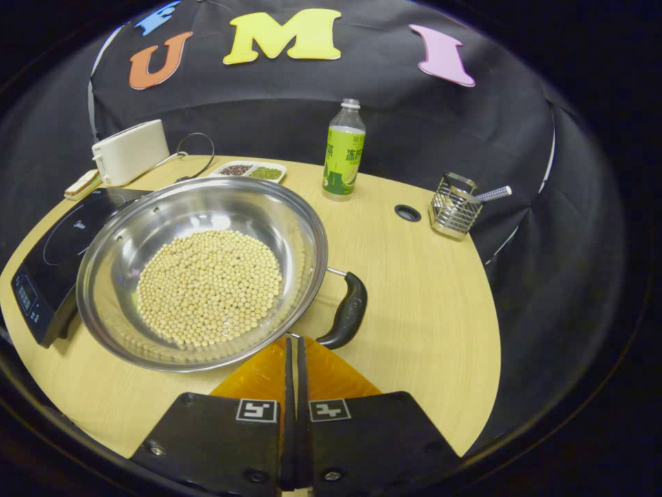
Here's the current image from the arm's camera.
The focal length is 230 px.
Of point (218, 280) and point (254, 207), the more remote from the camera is point (254, 207).
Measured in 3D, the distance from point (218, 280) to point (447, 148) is 714 millimeters.
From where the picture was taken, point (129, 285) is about 175 millimeters away.
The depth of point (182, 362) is 113 millimeters.
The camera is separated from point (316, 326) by 219 millimeters.
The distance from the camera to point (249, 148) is 606 millimeters.
